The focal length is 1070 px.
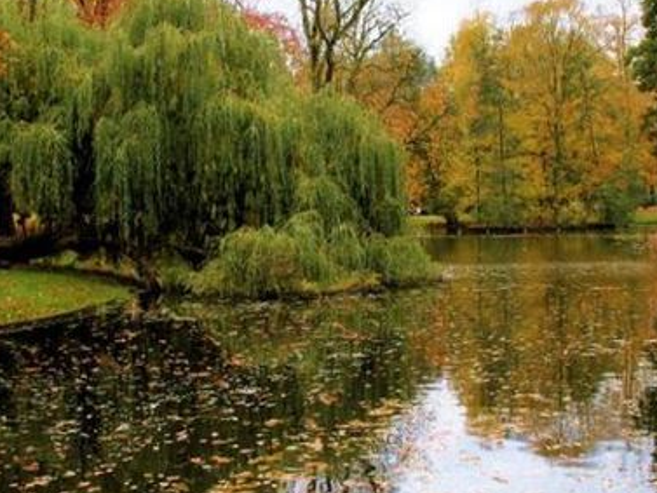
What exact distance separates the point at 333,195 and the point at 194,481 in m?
15.2

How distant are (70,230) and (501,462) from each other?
1812cm

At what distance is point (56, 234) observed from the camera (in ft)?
83.1

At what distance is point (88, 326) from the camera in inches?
690

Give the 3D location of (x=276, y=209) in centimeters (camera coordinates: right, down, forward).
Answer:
(-111, -78, 2248)

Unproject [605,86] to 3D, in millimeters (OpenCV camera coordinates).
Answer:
(13924, -8090, 53853)

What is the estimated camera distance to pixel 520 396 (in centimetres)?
1108

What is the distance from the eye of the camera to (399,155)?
973 inches

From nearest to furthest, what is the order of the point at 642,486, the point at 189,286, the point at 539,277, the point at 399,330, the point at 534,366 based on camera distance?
1. the point at 642,486
2. the point at 534,366
3. the point at 399,330
4. the point at 189,286
5. the point at 539,277

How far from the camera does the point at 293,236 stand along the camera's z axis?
2169 centimetres

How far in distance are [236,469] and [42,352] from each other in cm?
720

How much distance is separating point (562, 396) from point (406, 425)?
2.20 meters

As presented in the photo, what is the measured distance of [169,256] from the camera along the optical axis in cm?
2315

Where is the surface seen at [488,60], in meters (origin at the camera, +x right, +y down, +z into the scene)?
(8.21, -9.58, 54.59)

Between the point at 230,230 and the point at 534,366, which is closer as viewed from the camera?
the point at 534,366

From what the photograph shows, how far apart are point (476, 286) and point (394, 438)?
15.3 meters

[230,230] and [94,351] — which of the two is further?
[230,230]

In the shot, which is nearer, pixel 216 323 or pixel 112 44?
pixel 216 323

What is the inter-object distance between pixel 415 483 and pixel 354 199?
53.9 ft

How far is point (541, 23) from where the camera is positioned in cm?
5450

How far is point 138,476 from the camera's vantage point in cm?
795

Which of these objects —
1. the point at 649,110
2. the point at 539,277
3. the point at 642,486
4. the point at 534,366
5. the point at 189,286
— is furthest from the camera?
the point at 649,110

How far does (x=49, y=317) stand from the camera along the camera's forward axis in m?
18.1
